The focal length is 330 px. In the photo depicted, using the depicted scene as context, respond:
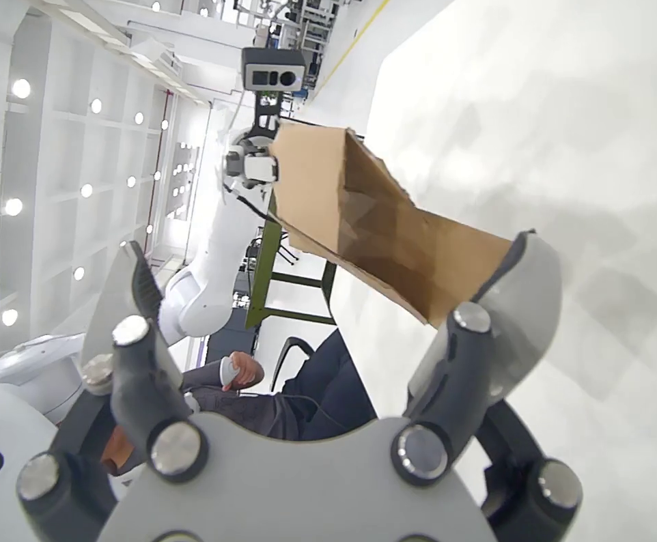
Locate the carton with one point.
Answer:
[364, 218]

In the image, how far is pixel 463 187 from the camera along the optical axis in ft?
1.167

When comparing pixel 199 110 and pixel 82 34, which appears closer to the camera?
pixel 82 34

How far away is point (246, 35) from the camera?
4.692m

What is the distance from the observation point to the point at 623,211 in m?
0.193

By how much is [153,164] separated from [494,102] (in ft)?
26.242

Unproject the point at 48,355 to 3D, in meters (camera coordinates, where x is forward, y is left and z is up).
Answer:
(0.487, 0.434, -0.135)

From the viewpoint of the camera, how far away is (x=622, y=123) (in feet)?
0.632

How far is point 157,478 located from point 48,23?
19.919ft

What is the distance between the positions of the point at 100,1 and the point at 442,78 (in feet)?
20.162

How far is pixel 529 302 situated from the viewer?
0.278 ft

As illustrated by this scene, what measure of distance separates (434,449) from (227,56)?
20.458ft

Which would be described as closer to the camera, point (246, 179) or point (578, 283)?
point (578, 283)

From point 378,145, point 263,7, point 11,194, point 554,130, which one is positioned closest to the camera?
point 554,130

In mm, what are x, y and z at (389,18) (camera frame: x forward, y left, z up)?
(2605, -559, 2280)

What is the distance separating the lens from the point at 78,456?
2.67 inches

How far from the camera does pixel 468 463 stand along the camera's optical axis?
312 mm

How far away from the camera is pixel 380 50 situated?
2701 mm
